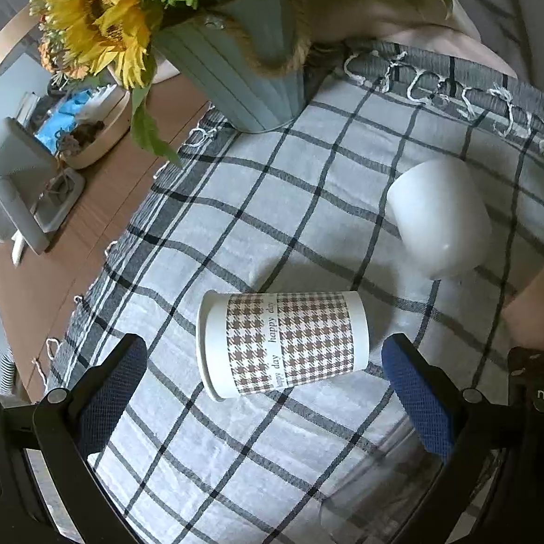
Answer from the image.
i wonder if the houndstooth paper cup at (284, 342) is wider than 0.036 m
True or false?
True
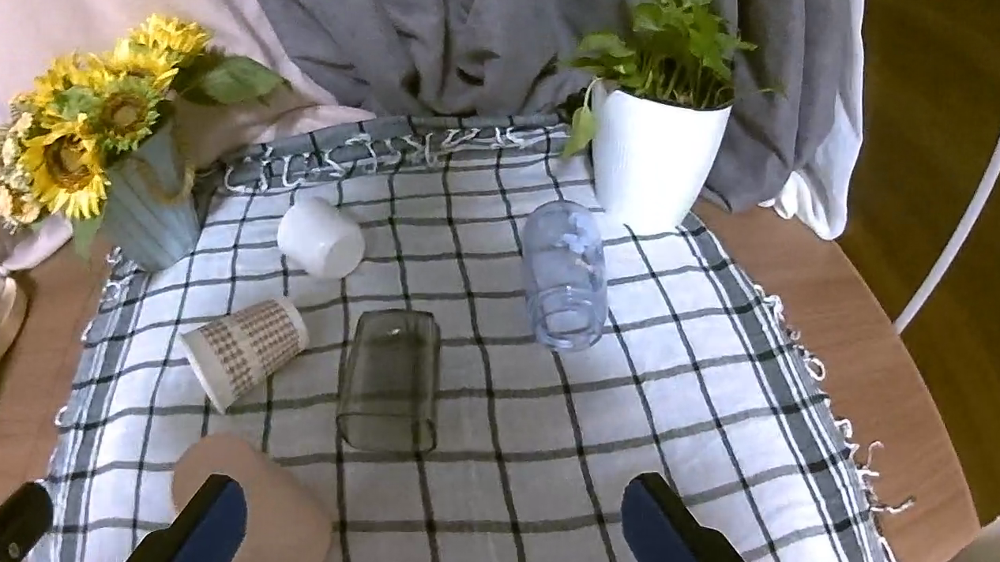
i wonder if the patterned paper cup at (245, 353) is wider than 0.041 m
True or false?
True
